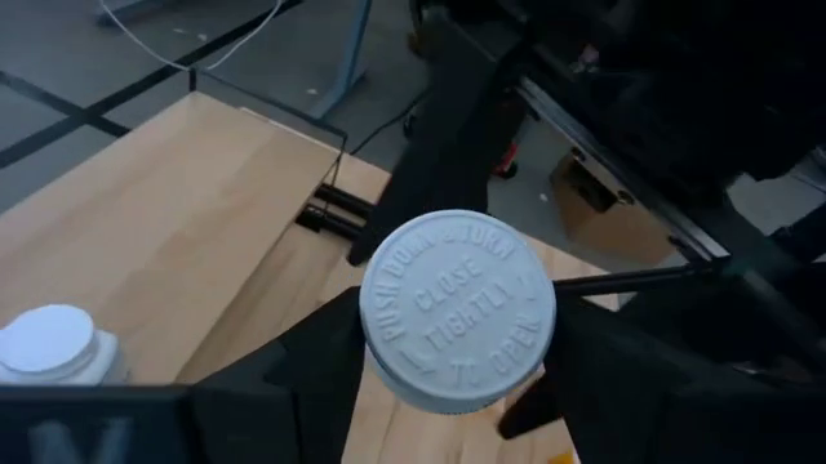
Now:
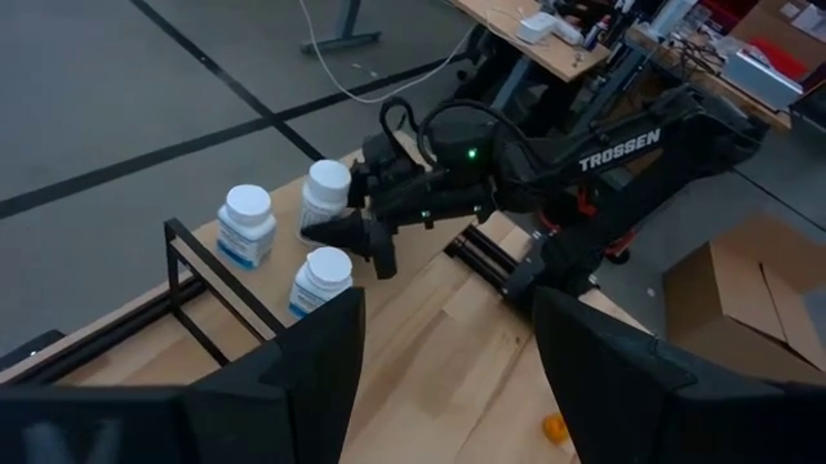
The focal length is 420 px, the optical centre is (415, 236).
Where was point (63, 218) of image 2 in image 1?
out of view
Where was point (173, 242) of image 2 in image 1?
out of view
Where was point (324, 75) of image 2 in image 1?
[138, 48]
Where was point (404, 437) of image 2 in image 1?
out of view
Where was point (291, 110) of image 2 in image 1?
[106, 99]
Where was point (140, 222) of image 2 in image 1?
out of view
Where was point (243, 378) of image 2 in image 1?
on the gripper
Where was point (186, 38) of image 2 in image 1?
out of view
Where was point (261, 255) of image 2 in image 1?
out of view
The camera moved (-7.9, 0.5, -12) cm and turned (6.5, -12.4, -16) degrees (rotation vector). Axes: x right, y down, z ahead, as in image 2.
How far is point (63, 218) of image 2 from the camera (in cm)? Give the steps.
Match in image 1: out of view, so can't triangulate
Estimated depth ≈ 143.2 cm
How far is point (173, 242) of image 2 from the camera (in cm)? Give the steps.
Match in image 1: out of view, so can't triangulate
Estimated depth ≈ 41.3 cm
